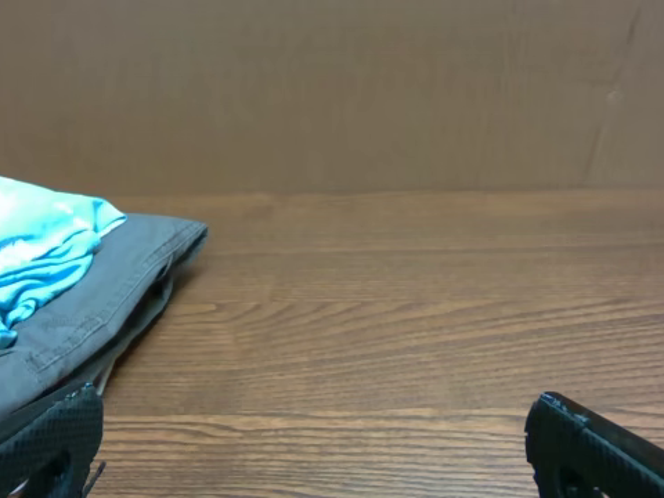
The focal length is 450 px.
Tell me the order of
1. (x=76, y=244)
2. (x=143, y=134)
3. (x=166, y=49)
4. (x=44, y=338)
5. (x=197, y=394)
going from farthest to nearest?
(x=143, y=134) > (x=166, y=49) > (x=76, y=244) > (x=197, y=394) > (x=44, y=338)

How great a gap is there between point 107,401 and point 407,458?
205 millimetres

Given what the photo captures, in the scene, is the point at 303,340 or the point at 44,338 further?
the point at 303,340

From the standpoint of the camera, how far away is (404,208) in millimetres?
576

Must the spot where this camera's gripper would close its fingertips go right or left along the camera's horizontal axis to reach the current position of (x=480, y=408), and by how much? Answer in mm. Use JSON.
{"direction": "right", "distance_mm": 103}

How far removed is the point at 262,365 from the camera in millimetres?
336

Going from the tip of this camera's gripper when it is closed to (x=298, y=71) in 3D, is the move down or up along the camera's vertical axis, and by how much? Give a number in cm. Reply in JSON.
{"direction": "up", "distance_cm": 24.4}

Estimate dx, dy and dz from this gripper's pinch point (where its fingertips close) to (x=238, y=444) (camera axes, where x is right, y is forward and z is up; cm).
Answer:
(-5.4, 18.2, -8.8)

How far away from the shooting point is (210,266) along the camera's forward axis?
0.457 metres

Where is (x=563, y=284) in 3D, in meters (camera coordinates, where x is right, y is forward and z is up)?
(0.218, 0.428, -0.033)

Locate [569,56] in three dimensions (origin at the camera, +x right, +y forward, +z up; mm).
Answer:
(279, 535, 228)

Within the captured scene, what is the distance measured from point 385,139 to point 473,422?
15.18 inches

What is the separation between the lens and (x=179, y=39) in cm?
50.5

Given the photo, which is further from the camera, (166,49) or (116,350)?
(166,49)

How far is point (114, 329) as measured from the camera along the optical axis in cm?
29.3

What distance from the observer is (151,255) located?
34.9 cm

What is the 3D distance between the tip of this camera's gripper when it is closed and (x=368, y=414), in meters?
0.218

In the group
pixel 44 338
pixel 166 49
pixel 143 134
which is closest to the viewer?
pixel 44 338

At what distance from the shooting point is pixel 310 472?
0.858 ft

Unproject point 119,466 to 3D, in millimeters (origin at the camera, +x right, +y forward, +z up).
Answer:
(-127, 262, -130)

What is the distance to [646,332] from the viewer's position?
370 mm

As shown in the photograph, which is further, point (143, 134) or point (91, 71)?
point (143, 134)

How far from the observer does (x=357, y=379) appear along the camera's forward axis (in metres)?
0.324

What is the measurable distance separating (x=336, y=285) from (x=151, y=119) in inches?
12.95

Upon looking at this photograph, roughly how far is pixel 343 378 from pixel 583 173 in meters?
0.487

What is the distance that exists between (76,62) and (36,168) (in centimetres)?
16.2

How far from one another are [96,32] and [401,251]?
42.1 cm
